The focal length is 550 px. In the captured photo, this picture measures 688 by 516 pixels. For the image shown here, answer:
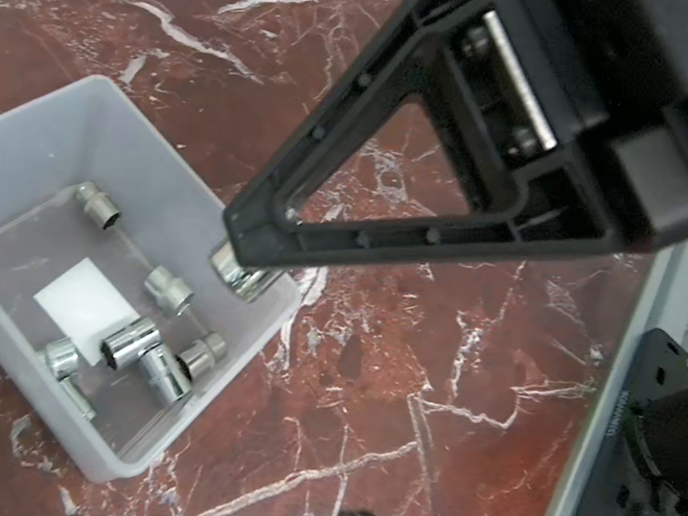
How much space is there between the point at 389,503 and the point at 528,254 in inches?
8.81

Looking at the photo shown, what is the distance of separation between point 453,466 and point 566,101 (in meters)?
0.27

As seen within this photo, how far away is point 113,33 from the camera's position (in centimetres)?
36.4

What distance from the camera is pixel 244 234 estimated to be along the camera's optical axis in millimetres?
136

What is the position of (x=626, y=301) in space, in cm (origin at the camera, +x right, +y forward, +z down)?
(21.5, 51.1, 3.0)

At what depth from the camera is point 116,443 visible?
245 mm

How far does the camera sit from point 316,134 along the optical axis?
13.3cm

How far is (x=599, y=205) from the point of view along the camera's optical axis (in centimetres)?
11.9

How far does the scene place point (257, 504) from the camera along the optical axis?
27.2 centimetres

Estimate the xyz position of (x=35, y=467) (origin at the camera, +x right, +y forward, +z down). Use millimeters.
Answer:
(-134, 224, 87)

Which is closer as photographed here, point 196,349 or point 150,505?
point 150,505

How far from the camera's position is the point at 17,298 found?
0.814 ft

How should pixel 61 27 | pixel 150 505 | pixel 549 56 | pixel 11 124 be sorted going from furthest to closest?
1. pixel 61 27
2. pixel 150 505
3. pixel 11 124
4. pixel 549 56

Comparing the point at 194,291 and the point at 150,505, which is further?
the point at 194,291

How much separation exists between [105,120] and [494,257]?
21.5cm

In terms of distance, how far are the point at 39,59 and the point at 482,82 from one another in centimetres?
30.8

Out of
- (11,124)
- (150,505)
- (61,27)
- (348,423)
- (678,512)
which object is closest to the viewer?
(11,124)

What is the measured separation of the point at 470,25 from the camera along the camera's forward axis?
122 mm

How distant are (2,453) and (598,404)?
0.38m

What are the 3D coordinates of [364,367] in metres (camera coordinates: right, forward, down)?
(0.008, 0.344, 0.060)

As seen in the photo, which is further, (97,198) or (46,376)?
(97,198)

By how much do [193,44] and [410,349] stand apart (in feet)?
0.85

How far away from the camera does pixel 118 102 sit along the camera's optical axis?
253 mm
